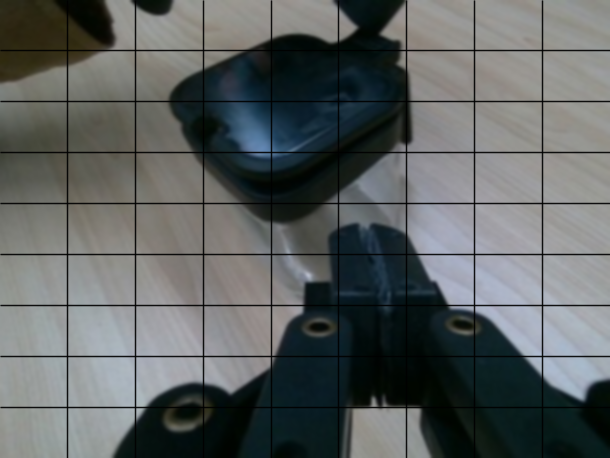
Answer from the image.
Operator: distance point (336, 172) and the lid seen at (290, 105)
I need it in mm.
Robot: roughly 32 mm
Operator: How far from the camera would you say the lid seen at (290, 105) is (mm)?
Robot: roughly 156 mm
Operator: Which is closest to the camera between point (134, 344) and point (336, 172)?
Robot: point (336, 172)
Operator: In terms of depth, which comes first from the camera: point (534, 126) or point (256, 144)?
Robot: point (256, 144)
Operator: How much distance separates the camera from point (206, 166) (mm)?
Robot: roughly 163 mm
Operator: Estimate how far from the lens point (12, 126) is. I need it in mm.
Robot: roughly 344 mm
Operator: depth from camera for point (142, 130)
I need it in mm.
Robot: roughly 314 mm
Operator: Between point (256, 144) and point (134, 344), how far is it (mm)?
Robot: roughly 128 mm
